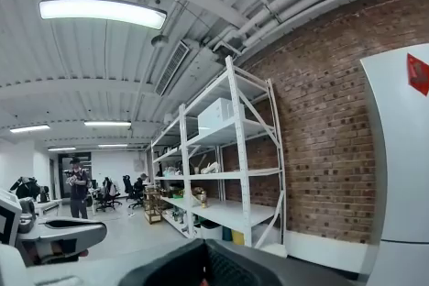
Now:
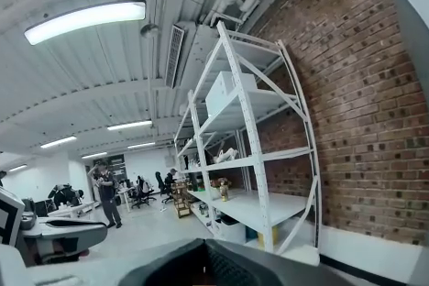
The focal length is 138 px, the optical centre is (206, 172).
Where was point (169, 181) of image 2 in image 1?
[138, 186]
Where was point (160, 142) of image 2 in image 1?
[132, 145]
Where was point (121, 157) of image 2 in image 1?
[88, 154]
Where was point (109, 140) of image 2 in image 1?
[80, 135]
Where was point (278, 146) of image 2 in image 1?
[253, 164]
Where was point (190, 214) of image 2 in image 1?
[161, 220]
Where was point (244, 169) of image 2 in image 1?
[220, 181]
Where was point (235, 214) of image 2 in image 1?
[218, 219]
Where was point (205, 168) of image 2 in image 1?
[188, 177]
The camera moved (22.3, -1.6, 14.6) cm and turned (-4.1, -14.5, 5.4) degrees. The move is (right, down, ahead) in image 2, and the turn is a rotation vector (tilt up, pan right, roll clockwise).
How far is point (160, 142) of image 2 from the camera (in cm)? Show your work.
Match in image 1: (132, 145)
Lens distortion: too large to triangulate
Depth by eye ≈ 535.1 cm
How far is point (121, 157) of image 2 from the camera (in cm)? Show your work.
Match in image 1: (88, 154)
Lens distortion: too large to triangulate
Depth by eye ≈ 505.7 cm
